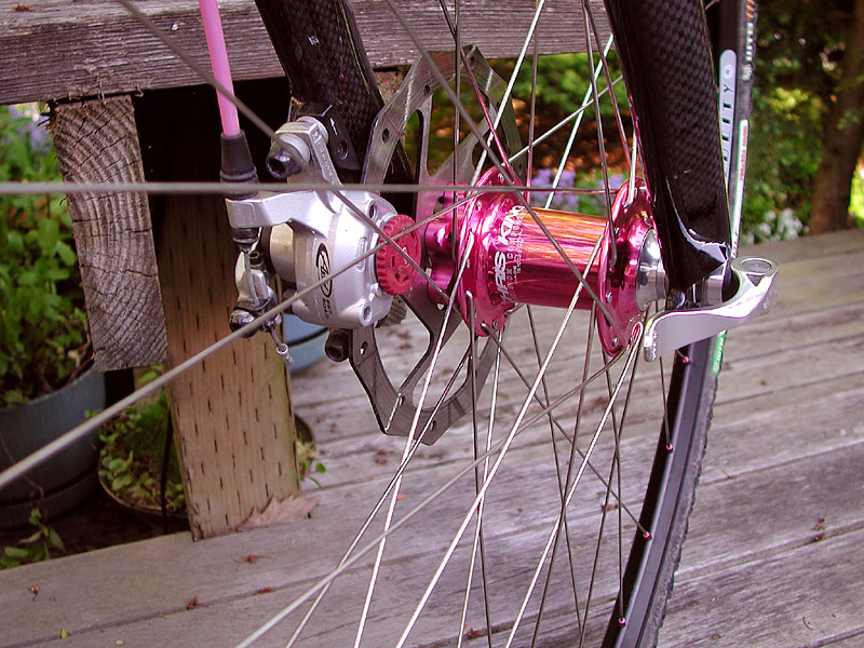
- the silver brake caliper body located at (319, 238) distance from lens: 51 cm
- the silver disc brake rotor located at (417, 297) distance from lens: 58 cm
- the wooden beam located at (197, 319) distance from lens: 71 cm
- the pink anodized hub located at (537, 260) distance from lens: 56 cm
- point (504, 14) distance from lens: 69 cm
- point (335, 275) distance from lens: 50 cm
